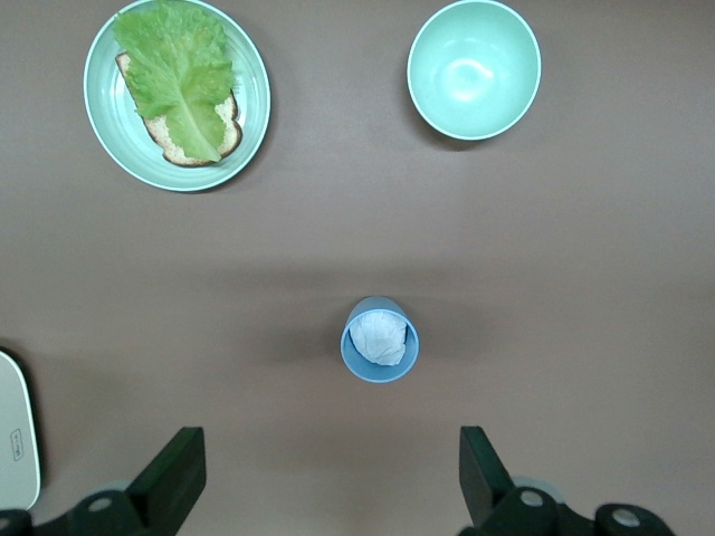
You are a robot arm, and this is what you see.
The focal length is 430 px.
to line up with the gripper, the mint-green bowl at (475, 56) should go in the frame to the left.
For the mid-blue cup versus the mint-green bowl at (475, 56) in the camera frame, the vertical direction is down.
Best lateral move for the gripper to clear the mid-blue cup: left.
